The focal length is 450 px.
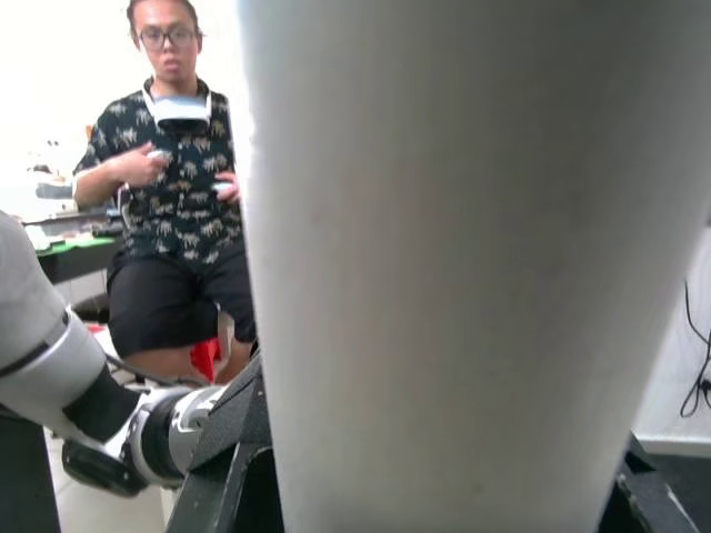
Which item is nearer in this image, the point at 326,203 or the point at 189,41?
the point at 326,203

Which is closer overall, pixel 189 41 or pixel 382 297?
pixel 382 297

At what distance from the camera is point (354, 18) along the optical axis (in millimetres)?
41

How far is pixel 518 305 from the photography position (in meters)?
0.046

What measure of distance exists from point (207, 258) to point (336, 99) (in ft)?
4.335

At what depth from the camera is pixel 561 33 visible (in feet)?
0.126

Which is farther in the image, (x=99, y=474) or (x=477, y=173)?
(x=99, y=474)

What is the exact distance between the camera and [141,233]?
1.260 meters

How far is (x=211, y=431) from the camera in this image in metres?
0.069

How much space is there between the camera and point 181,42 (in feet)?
3.852

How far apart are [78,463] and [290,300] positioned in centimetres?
32.5

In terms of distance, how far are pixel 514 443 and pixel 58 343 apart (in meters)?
0.300

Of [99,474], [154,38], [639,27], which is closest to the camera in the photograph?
[639,27]

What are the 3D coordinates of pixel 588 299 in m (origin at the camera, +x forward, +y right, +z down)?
(0.046, 0.024, 0.004)

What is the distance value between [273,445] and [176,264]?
48.80 inches

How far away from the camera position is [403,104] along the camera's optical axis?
0.042m

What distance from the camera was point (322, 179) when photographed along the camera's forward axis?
4.7cm

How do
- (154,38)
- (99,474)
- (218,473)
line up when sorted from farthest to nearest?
1. (154,38)
2. (99,474)
3. (218,473)

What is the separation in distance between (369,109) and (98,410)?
0.332 meters

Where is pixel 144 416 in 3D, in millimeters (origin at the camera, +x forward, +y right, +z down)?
(306, -142, 106)

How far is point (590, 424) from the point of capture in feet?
0.177

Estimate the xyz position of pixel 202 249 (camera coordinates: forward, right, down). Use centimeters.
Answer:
(129.2, -43.2, -3.4)
